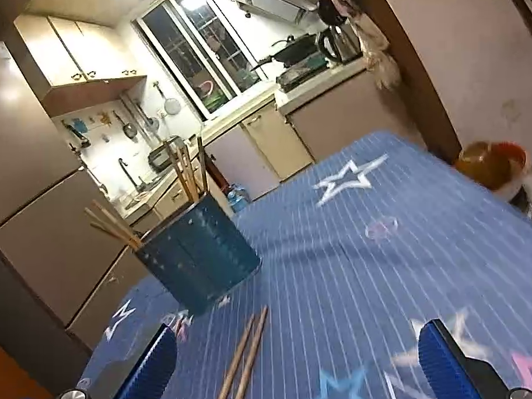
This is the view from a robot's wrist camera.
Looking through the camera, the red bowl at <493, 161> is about 116.5 cm away.
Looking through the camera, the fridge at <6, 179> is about 82.7 cm away.
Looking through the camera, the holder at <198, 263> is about 51.3 cm away.
